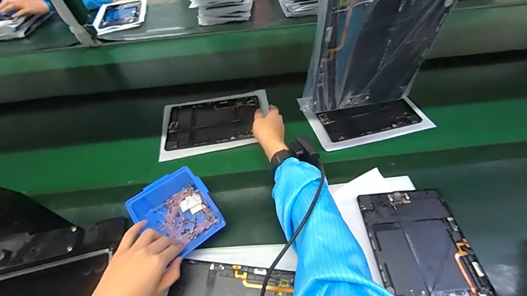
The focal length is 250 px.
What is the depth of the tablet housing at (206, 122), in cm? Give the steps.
Endpoints: (168, 120), (261, 106)
Physical span ≈ 23.8 cm
Span in the image = sqrt((261 - 168)^2 + (120 - 106)^2) = 94 px
Distance = focal length * physical span / span in the image = 250 * 23.8 / 94 = 63.3 cm
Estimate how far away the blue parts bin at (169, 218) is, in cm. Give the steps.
Endpoints: (141, 232), (204, 185)
Physical span ≈ 14.1 cm
Span in the image = sqrt((204 - 141)^2 + (232 - 185)^2) = 79 px
Distance = focal length * physical span / span in the image = 250 * 14.1 / 79 = 44.6 cm
